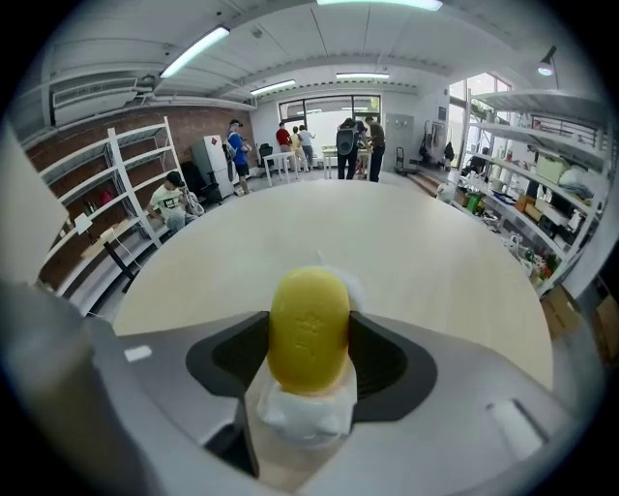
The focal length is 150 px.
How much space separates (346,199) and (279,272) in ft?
1.213

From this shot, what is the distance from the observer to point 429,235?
29.1 centimetres

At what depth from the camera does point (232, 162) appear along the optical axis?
2742 millimetres

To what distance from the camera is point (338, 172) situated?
270.6 cm

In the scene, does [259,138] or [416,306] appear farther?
[259,138]

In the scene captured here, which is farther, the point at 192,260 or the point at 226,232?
the point at 226,232

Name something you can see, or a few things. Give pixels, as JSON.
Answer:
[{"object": "white soap dish", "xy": [303, 414]}]

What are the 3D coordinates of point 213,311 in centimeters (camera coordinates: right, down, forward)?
(-15.1, 10.8, 19.2)

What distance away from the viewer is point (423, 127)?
3.275 m

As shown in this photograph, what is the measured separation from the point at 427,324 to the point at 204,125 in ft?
16.885

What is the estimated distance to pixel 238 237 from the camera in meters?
0.356

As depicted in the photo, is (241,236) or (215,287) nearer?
(215,287)

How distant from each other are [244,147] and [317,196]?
2956 mm

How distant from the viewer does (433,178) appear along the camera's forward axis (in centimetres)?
329.8

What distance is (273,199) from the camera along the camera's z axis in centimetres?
56.1

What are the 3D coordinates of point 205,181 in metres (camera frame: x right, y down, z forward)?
(-2.607, -1.517, 3.049)

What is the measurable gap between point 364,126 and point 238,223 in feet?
10.230

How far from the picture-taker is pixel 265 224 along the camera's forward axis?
1.318 feet
